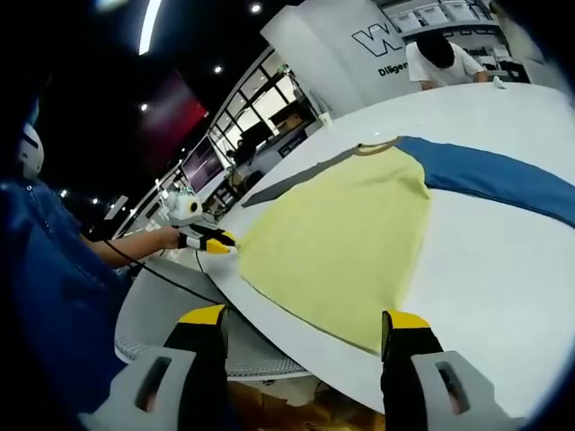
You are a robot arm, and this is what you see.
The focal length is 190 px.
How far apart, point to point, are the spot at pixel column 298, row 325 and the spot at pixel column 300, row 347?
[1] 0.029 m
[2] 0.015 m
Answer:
[1] 0.029 m
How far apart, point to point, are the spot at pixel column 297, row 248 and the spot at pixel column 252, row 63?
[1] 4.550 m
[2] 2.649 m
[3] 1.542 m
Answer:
[1] 4.550 m
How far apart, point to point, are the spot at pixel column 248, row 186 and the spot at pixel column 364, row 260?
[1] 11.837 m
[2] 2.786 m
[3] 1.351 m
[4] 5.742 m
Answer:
[2] 2.786 m
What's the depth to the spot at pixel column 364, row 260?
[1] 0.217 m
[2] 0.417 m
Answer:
[1] 0.217 m
